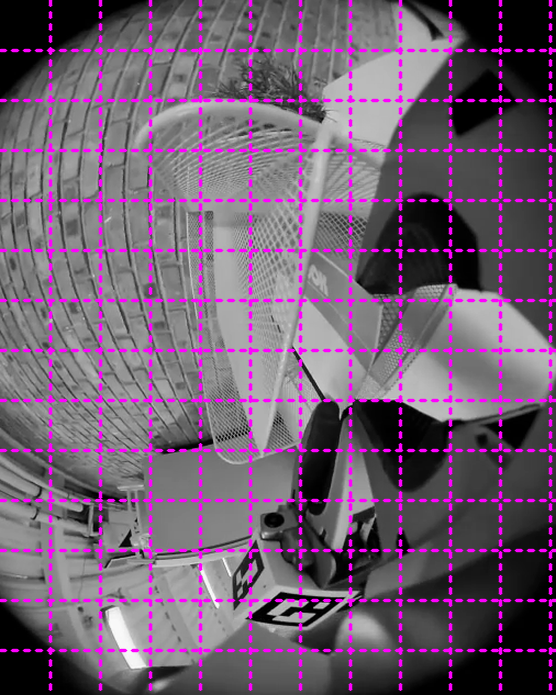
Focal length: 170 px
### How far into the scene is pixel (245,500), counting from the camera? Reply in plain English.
Roughly 57.5 centimetres.

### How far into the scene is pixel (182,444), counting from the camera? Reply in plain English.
About 78.0 centimetres from the camera.

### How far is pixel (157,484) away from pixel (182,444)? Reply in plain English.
The distance is about 26.5 centimetres.

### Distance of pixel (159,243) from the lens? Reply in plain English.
The depth is 29.0 centimetres.

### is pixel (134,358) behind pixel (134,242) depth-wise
Yes.

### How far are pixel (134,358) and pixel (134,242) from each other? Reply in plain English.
It comes to 33.2 centimetres.

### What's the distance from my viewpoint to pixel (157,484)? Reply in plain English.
Somewhere near 53.6 centimetres.

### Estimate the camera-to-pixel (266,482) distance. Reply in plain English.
I'd estimate 65.4 centimetres.

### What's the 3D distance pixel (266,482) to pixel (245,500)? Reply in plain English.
Around 12.6 centimetres.

